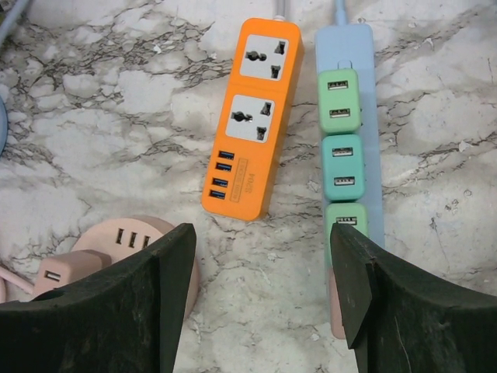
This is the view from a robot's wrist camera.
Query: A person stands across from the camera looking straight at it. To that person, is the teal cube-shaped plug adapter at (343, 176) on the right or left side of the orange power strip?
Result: Left
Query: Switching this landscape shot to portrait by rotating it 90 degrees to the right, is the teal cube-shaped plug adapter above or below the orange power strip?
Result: Below
